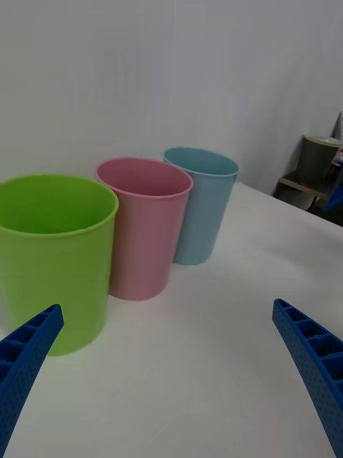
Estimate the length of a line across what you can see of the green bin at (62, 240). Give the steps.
Physical size ≈ 26.3 cm
Opposite edges: (59, 175), (59, 353)
Size in the image = 353 - 175 = 178 px
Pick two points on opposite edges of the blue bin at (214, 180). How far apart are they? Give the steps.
Physical size ≈ 24.8 cm
Opposite edges: (199, 149), (210, 254)
Size in the image = √((210 - 199)² + (254 - 149)²) = 106 px
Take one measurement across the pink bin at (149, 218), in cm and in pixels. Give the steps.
Physical size ≈ 26.1 cm
Opposite edges: (142, 158), (157, 293)
Size in the image = √((157 - 142)² + (293 - 158)²) = 136 px
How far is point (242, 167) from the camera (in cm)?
115.5
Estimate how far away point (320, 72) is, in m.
1.33
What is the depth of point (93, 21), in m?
0.46
